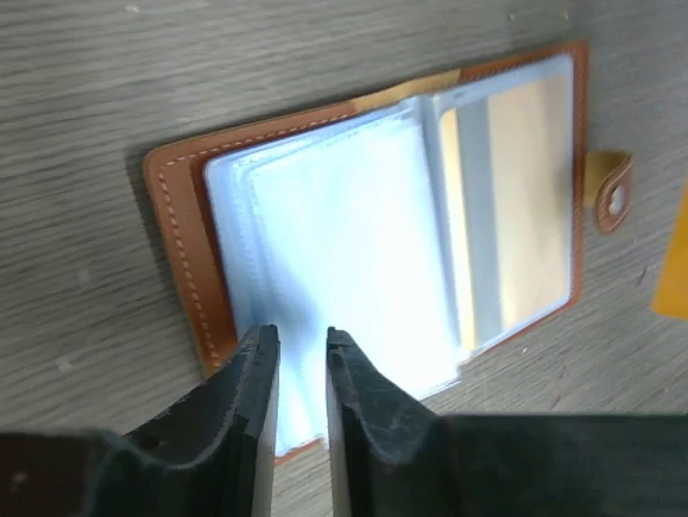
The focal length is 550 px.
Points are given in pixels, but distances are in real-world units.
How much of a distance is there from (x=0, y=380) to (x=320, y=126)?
10.1cm

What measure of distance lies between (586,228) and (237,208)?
0.522ft

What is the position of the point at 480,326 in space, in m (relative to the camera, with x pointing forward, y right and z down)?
(0.199, 0.049, 0.024)

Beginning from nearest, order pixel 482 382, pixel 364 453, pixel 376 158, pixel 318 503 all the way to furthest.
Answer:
pixel 364 453, pixel 376 158, pixel 318 503, pixel 482 382

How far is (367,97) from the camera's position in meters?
0.16

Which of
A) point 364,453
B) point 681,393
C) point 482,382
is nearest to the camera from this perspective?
point 364,453

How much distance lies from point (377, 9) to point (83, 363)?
0.403 ft

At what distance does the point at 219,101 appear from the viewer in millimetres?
136

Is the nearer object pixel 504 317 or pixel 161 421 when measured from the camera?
pixel 161 421

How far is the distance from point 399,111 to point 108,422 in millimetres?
118

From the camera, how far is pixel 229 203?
136mm

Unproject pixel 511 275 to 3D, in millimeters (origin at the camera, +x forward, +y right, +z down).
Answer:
(202, 60, 6)

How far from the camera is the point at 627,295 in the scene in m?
0.27

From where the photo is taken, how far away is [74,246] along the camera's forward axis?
12.5 centimetres

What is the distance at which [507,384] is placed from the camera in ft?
0.76

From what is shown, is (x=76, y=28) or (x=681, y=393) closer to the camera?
(x=76, y=28)

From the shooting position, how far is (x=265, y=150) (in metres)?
0.14

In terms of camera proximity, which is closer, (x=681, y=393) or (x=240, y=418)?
(x=240, y=418)

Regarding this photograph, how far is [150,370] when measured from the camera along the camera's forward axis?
0.14 metres

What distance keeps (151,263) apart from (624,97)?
193 millimetres

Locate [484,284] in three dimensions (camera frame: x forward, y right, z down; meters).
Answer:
(0.194, 0.049, 0.009)

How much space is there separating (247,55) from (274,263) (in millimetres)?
53

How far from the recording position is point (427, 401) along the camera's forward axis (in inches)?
8.15
